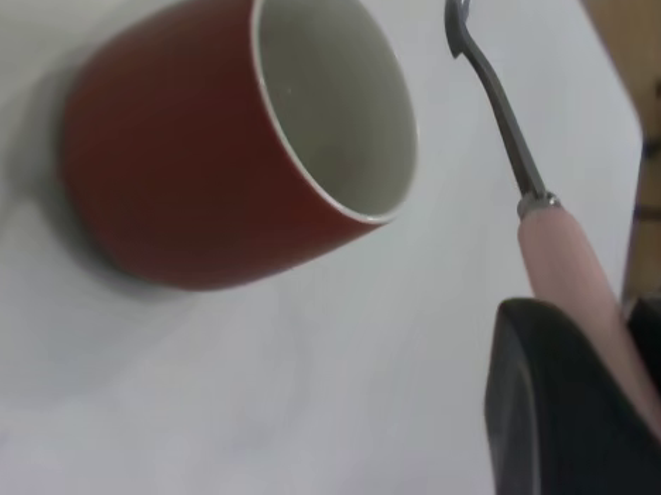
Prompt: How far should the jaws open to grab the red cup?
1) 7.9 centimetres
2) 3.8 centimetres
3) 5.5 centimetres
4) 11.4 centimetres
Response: 4) 11.4 centimetres

